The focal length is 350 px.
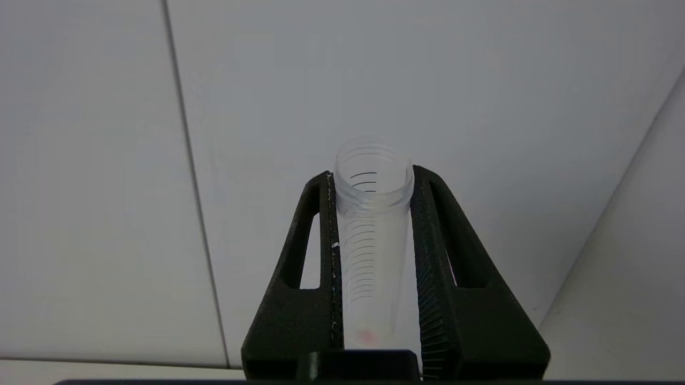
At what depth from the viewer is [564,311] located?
40.2cm

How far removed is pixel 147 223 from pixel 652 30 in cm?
45.9

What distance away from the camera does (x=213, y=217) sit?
1.113 feet

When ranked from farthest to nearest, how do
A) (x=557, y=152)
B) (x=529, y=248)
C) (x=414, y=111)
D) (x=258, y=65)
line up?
(x=529, y=248), (x=557, y=152), (x=414, y=111), (x=258, y=65)

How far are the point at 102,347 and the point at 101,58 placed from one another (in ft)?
1.21

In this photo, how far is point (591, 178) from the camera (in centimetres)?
32.6

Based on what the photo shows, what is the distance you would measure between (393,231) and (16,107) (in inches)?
12.65

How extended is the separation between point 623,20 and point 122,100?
38.8 cm

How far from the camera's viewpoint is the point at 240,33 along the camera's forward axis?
254 millimetres

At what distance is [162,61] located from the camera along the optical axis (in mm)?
262

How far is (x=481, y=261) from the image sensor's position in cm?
11.2

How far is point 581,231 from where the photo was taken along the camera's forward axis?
35.9 cm

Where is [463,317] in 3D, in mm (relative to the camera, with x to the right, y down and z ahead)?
(32, 32, 94)

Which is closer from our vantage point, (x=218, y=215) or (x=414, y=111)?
(x=414, y=111)

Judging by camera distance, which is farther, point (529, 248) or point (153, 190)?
point (529, 248)

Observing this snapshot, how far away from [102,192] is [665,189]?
49.5 cm

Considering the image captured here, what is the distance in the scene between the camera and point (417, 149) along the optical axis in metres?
0.31

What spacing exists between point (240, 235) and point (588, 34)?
0.34 meters

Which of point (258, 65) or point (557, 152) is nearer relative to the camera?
point (258, 65)

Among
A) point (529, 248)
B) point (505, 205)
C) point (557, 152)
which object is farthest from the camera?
point (529, 248)

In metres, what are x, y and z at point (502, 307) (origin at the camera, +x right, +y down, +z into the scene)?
(0.044, 0.031, 0.097)

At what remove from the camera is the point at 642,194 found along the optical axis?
1.016 feet

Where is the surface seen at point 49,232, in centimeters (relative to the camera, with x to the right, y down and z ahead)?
(-29.7, 3.6, 34.6)
